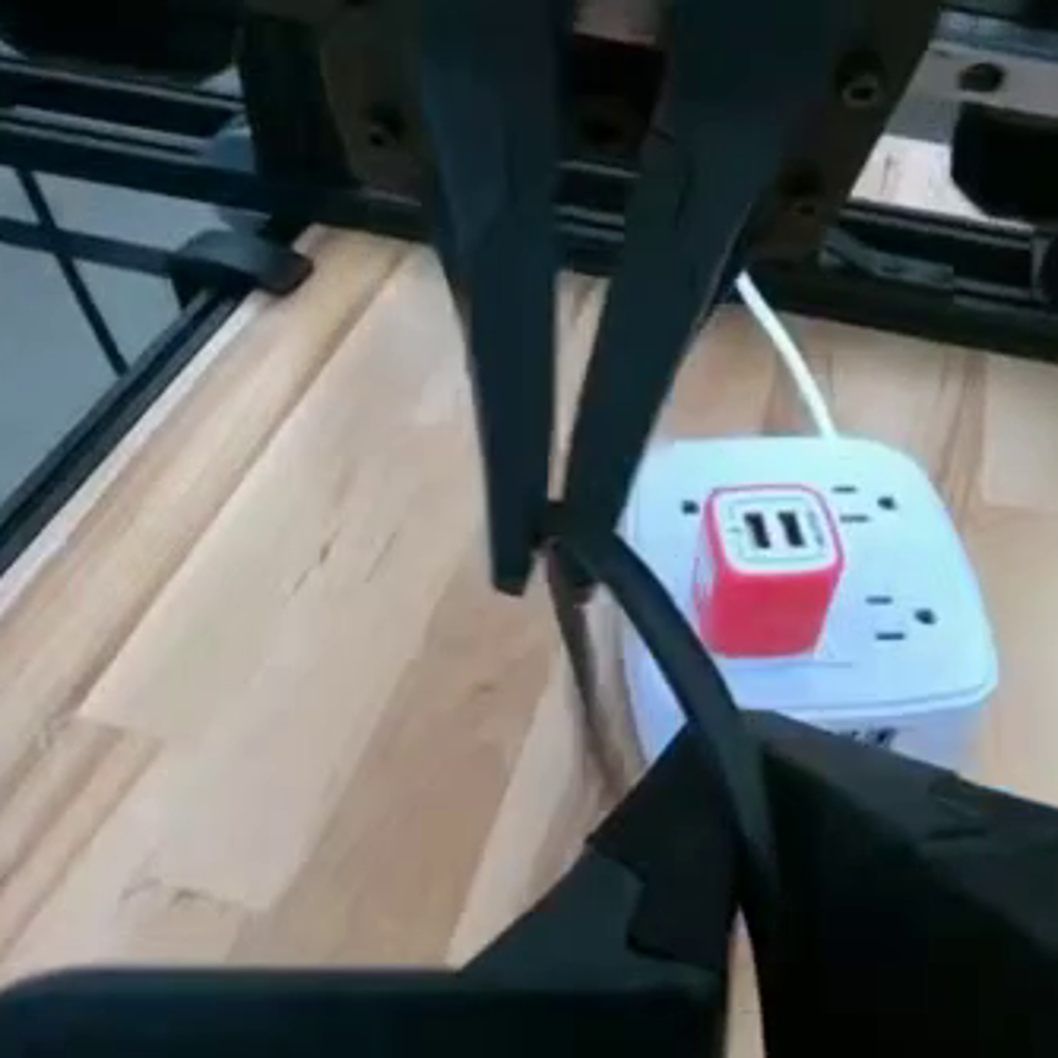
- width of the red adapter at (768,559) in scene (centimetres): 3.7
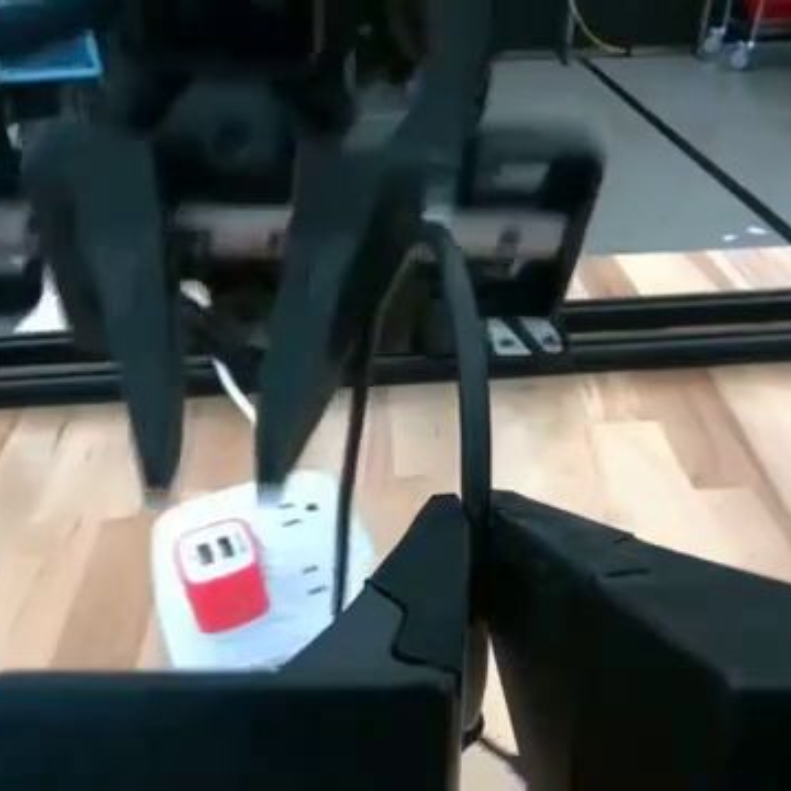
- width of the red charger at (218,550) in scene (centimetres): 3.1
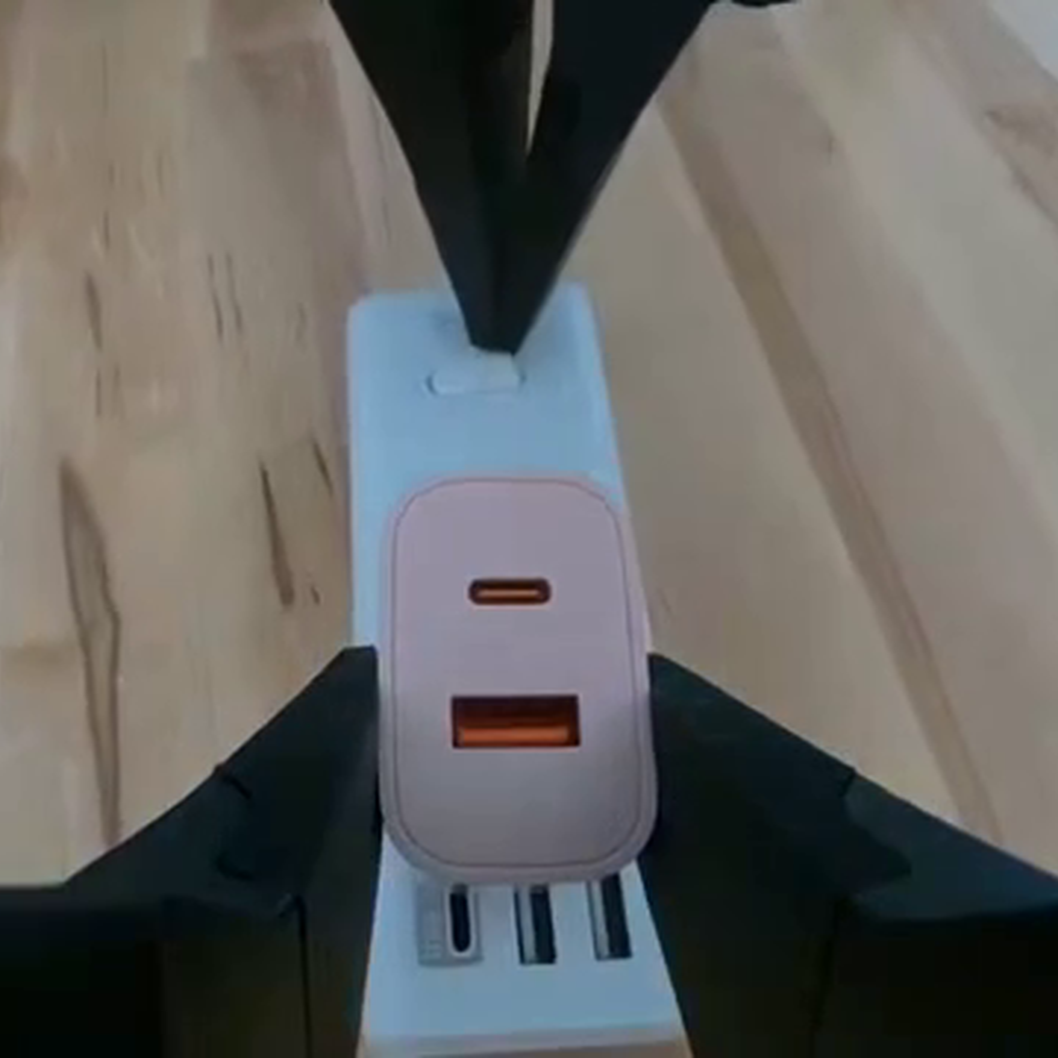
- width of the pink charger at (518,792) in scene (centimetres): 2.6
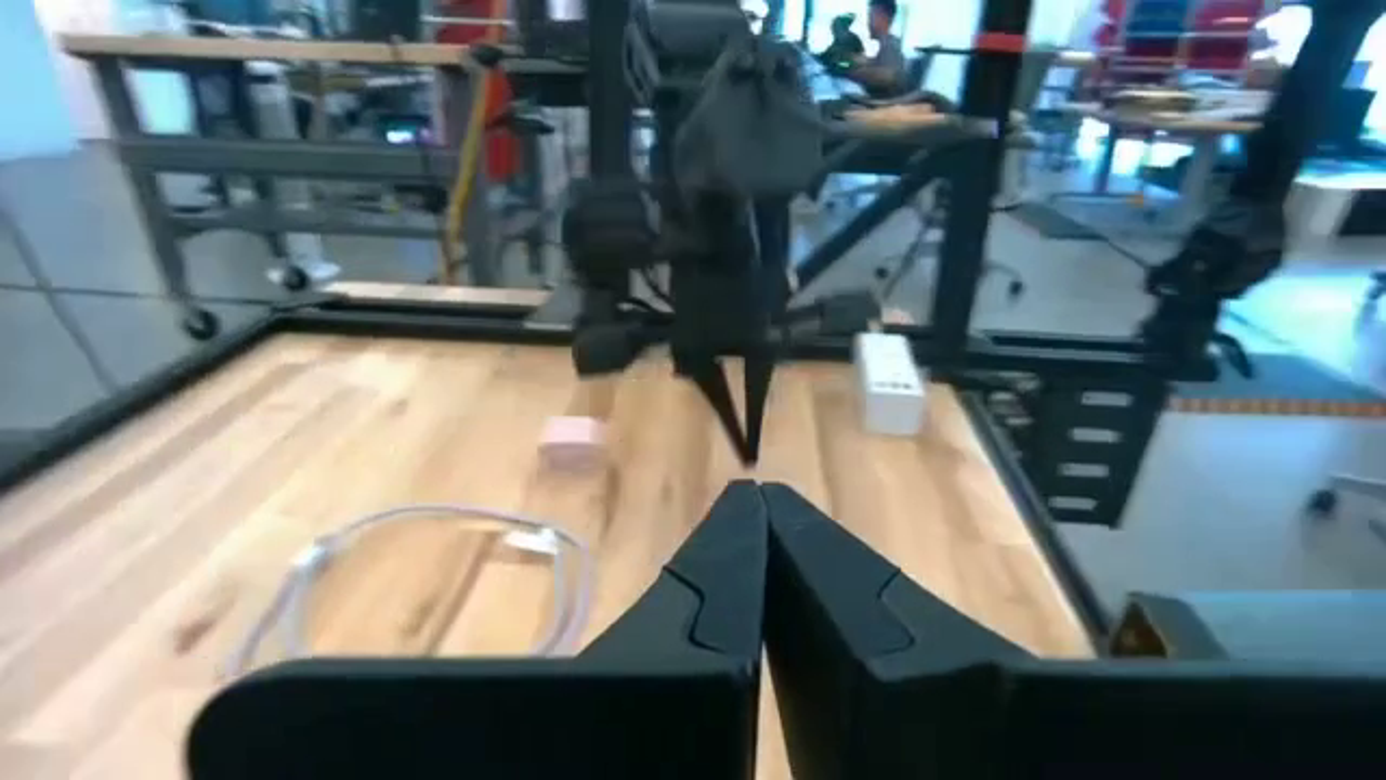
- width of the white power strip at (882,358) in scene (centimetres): 5.4
